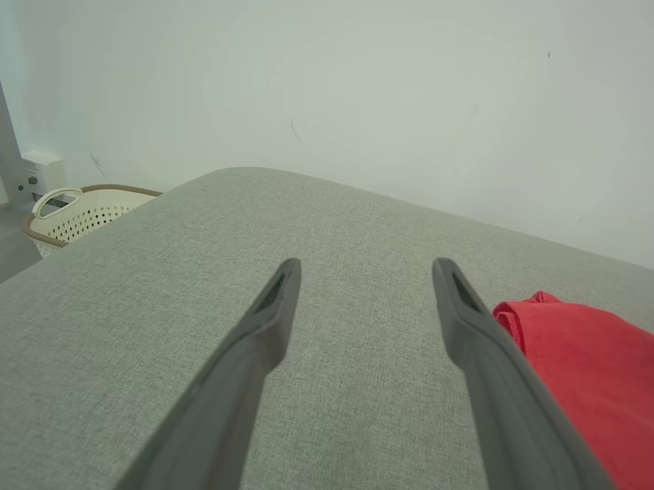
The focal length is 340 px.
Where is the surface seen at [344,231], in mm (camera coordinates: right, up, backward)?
(18, 13, -340)

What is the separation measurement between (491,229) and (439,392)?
0.277m

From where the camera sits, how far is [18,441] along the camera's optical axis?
165 millimetres

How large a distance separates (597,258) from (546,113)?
251 millimetres

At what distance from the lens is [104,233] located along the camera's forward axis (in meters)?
0.316

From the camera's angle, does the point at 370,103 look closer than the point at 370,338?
No

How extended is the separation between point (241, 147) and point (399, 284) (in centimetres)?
49.6

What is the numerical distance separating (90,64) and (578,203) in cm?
95.5

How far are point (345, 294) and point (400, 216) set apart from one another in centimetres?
17.2

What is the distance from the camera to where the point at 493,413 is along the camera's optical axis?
6.3 cm

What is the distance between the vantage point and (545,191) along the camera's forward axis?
544 millimetres

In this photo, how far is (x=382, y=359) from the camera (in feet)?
0.703

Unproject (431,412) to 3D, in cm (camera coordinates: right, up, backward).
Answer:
(6.1, -9.8, -18.9)

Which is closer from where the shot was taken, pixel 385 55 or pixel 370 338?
pixel 370 338

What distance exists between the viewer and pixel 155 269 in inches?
10.69

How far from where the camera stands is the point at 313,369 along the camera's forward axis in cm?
20.7

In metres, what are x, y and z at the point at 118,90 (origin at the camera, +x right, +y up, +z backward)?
(-0.409, 0.303, -0.669)

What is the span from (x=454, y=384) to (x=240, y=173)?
0.384 m

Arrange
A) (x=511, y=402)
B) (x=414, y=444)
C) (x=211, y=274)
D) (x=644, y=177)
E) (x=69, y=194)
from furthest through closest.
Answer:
1. (x=69, y=194)
2. (x=644, y=177)
3. (x=211, y=274)
4. (x=414, y=444)
5. (x=511, y=402)

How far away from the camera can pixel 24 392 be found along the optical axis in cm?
18.5

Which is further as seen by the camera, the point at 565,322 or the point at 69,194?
the point at 69,194

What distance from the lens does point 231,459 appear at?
6.4 centimetres

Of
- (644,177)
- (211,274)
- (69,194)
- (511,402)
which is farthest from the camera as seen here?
(69,194)
